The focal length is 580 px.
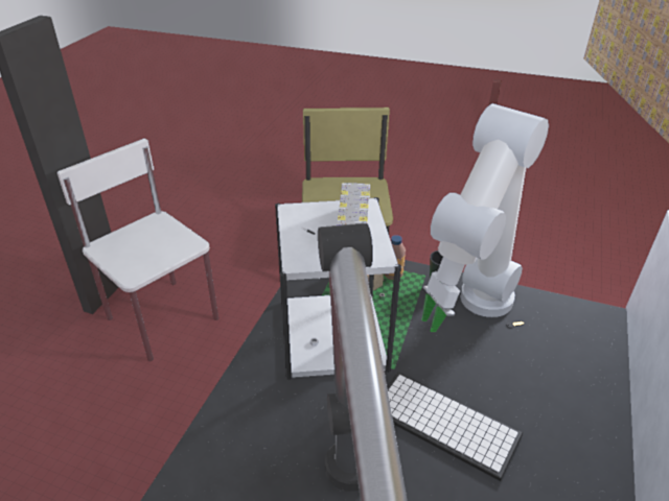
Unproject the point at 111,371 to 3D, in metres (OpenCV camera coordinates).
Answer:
(-1.020, 0.553, 2.615)

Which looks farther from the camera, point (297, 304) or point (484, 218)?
point (297, 304)

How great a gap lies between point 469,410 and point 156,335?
6.195 ft

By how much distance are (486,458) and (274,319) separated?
62.9 cm

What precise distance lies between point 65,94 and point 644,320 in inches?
89.49

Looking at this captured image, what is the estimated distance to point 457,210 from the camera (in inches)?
47.00

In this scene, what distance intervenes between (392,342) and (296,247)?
32.0 centimetres

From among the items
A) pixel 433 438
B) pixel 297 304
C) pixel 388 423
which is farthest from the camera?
pixel 297 304

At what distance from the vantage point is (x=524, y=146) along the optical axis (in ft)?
3.901

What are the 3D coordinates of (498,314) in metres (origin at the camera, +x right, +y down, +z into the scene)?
(0.431, 0.170, 1.564)

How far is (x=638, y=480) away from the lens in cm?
118.4

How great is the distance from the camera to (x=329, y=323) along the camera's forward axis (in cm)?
152.0

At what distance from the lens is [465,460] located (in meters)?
1.222

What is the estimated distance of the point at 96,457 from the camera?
7.435 feet

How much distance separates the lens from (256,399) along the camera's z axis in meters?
1.346

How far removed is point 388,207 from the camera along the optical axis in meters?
2.870

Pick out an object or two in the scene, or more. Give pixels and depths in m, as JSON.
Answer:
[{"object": "keyboard", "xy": [453, 426], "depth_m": 1.278}]

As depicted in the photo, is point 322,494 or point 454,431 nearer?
point 322,494
